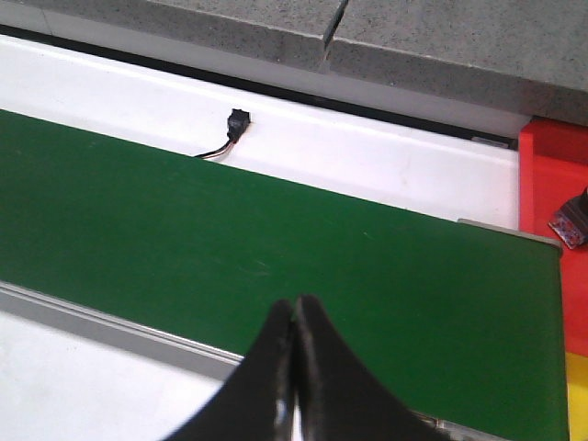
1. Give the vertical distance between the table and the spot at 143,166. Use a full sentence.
The spot at 143,166 is 72 mm above the table.
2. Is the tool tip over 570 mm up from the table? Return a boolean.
false
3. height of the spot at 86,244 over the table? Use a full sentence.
The spot at 86,244 is 71 mm above the table.
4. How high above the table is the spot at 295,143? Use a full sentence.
Relative to the table, the height of the spot at 295,143 is 0 mm.
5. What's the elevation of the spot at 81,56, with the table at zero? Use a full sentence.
Measured up from the table, the spot at 81,56 is at 0 mm.
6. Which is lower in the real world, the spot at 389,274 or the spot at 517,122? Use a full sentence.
Of the spot at 389,274 and the spot at 517,122, the spot at 517,122 is lower.
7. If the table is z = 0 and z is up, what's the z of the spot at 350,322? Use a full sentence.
Measured up from the table, the spot at 350,322 is at 69 mm.
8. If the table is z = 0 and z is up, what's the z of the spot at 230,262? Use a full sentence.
Measured up from the table, the spot at 230,262 is at 70 mm.
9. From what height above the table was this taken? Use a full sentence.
The lens's height over the table is 356 mm.
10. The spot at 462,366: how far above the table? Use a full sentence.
The spot at 462,366 is 68 mm above the table.
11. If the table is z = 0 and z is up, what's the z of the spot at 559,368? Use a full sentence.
The spot at 559,368 is 65 mm above the table.
